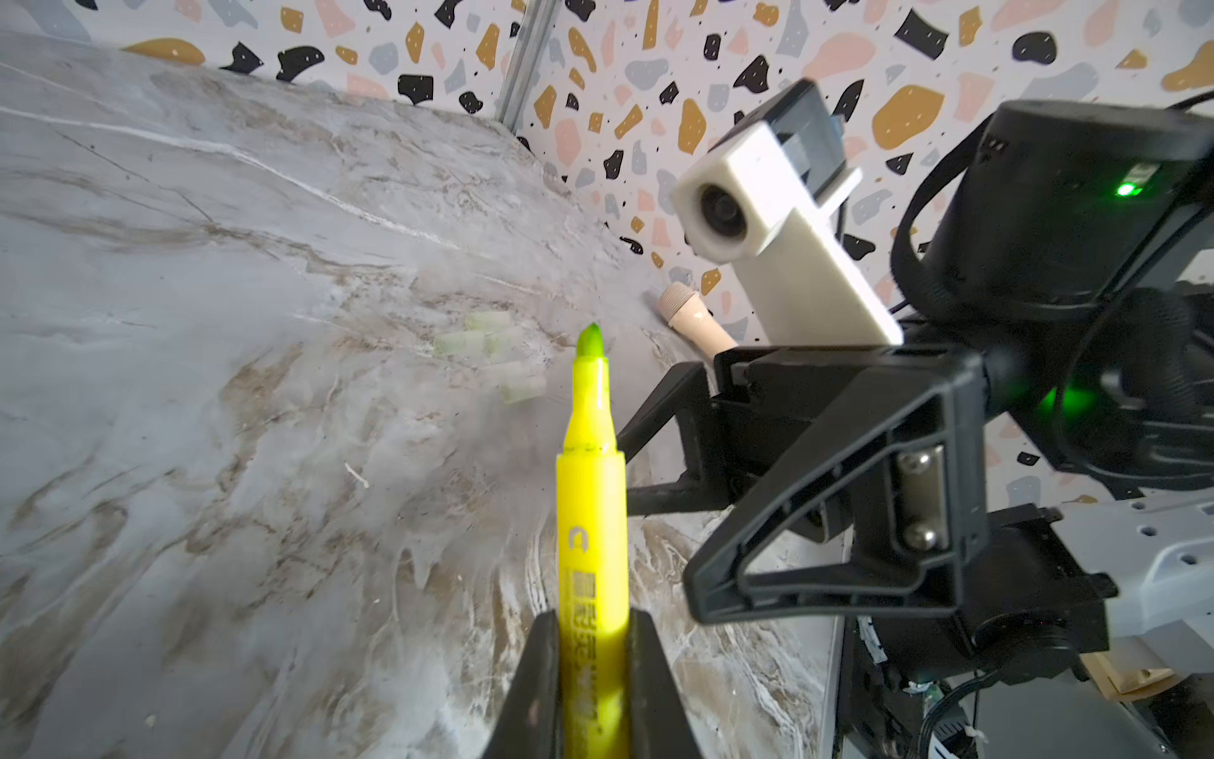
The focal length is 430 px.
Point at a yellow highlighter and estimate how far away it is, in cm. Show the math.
Location: (592, 512)
Opposite edges: (558, 542), (627, 541)
Apparent size = √((627 − 558)² + (542 − 541)²) = 69 px
Real size ≈ 1.4 cm
Depth = focal length × real size ÷ apparent size = 430 × 1.4 ÷ 69 = 8.7 cm
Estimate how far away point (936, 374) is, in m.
0.112
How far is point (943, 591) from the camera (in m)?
0.122
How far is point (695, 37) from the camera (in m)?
0.564
